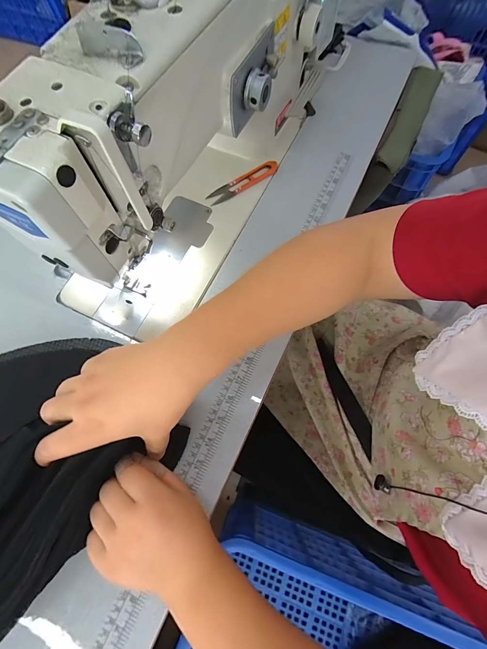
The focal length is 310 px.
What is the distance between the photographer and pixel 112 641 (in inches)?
11.27

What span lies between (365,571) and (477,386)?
20.74 inches

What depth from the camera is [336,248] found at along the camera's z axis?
10.90 inches

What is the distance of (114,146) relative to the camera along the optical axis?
197 millimetres

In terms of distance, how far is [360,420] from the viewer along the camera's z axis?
423mm

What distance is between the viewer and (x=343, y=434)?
44.6 centimetres

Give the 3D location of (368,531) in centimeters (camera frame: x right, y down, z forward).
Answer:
(17.3, 28.8, 43.1)

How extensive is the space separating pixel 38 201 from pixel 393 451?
14.61 inches

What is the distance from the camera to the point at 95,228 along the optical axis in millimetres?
246

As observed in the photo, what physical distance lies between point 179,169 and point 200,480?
32.2 centimetres

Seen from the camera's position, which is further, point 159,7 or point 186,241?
point 186,241

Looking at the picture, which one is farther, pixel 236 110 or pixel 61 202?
pixel 236 110

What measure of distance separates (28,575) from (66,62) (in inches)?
15.20

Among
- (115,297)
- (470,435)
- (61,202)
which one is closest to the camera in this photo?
(61,202)

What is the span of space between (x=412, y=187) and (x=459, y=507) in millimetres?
748

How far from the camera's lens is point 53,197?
0.198 m

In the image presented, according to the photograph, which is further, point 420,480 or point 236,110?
point 236,110

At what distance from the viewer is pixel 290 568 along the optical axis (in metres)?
0.426

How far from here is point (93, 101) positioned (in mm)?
207

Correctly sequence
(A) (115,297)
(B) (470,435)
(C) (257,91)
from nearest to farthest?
(B) (470,435), (C) (257,91), (A) (115,297)

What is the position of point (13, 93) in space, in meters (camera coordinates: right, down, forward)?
(-0.155, -0.155, 0.208)

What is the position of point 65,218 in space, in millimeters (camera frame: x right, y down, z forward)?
(-123, -73, 213)

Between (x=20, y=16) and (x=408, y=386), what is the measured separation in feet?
8.666
